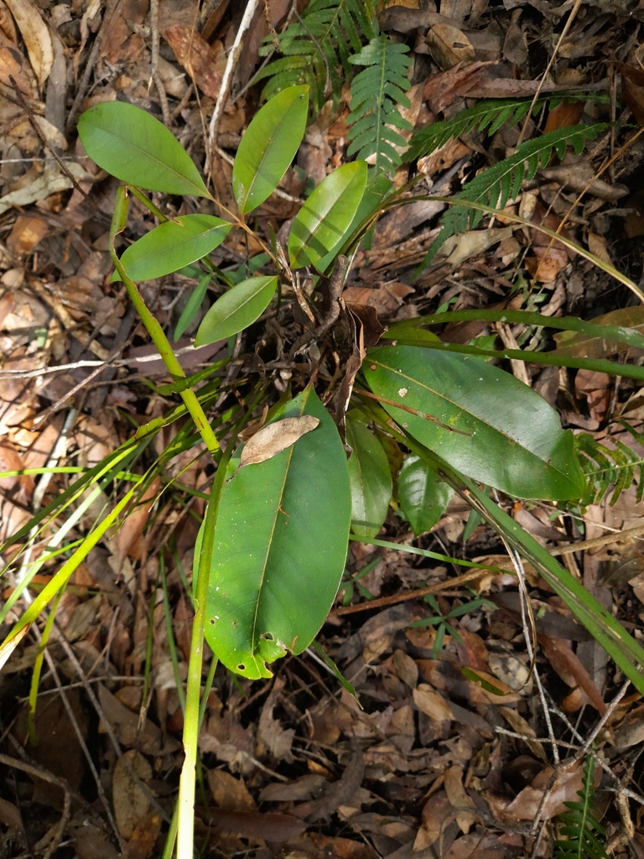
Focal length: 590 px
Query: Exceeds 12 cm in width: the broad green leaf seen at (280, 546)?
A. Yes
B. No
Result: B.
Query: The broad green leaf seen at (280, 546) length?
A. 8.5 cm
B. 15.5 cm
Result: B.
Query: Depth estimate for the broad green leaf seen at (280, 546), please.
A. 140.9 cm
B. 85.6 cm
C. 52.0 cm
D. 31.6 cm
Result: D.
